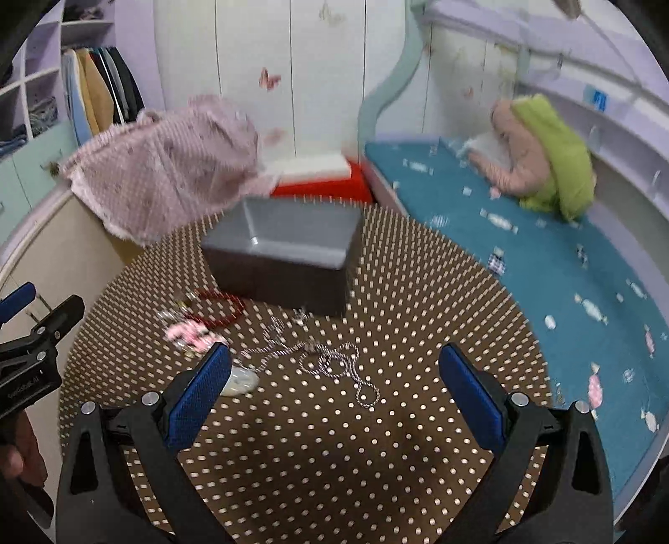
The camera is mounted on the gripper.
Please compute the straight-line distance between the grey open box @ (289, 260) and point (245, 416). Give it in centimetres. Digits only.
13.1
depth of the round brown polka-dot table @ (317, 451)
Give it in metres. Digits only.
0.155
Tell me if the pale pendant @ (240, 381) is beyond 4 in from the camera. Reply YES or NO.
YES
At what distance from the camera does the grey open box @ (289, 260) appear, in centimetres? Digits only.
20.1
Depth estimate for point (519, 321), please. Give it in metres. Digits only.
0.220
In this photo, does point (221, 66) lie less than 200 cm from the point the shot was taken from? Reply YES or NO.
YES
